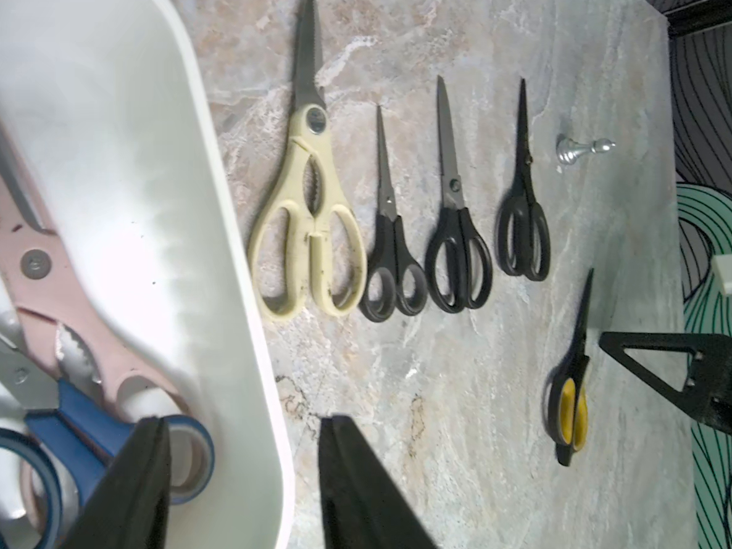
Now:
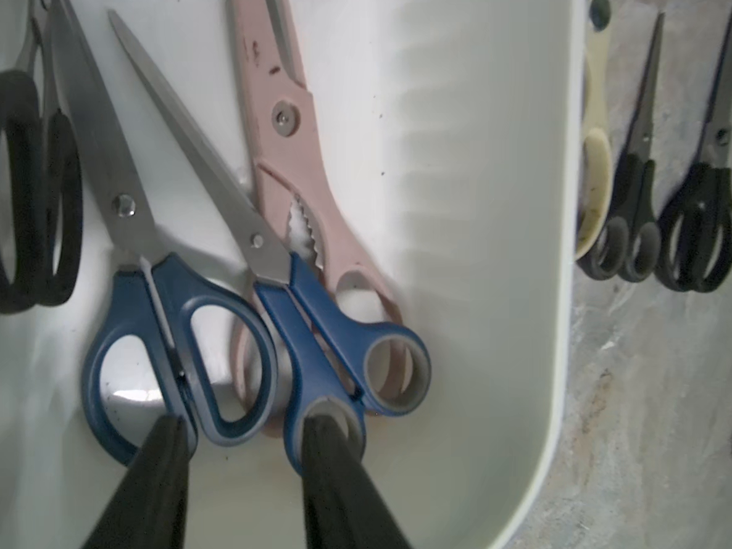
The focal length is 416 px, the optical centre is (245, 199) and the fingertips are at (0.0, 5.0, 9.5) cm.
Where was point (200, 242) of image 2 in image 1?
out of view
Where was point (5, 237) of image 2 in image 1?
out of view
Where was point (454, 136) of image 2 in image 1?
[199, 245]
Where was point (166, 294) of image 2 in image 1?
out of view
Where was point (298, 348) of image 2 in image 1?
[74, 466]
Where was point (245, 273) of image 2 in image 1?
[19, 407]
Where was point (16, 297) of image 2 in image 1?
out of view
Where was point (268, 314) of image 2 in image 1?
[41, 441]
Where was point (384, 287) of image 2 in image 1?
[167, 382]
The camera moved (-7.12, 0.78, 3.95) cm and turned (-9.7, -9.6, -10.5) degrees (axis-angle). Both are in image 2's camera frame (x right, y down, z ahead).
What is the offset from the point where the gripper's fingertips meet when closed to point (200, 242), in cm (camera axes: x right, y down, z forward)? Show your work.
In image 1: out of view, so can't triangulate
Depth ≈ 15.1 cm
Right of the camera = (x - centre x) * depth / focal length = (200 - 245) * 15.1 / 416 = -1.6 cm
Down from the camera = (y - centre y) * depth / focal length = (242 - 199) * 15.1 / 416 = 1.6 cm
Offset = (right, down, depth) - fingertips = (-1.6, 1.6, 15.1) - (0.0, 5.0, 9.5) = (-1.6, -3.4, 5.6) cm
Is that point where the fingertips would close? no
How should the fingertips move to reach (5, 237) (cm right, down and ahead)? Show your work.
In image 1: out of view, so can't triangulate
Depth ≈ 9.2 cm
Right of the camera = (x - centre x) * depth / focal length = (5 - 245) * 9.2 / 416 = -5.3 cm
Down from the camera = (y - centre y) * depth / focal length = (237 - 199) * 9.2 / 416 = 0.8 cm
Offset = (right, down, depth) - fingertips = (-5.3, 0.8, 9.2) - (0.0, 5.0, 9.5) = (-5.3, -4.2, -0.3) cm
Is that point where the fingertips would close? no
